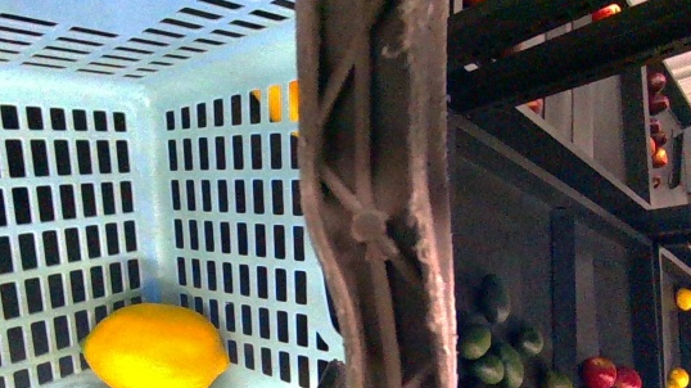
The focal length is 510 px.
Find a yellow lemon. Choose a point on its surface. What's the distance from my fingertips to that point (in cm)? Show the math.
Where the fingertips would meet: pixel (366, 375), depth ≈ 10.2 cm
Yellow lemon: pixel (156, 351), depth ≈ 31.4 cm
Ahead = object depth - fingertip depth = 31.4 - 10.2 = 21.2 cm
Right of the fingertips ≈ -11.0 cm
Down from the fingertips ≈ 3.0 cm
Straight-line distance = sqrt(ahead^2 + right^2 + down^2) = sqrt(21.2^2 + (-11.0)^2 + 3.0^2) = 24.1 cm
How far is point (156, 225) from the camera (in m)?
0.362
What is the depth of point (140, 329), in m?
0.316
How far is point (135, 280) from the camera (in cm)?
35.8
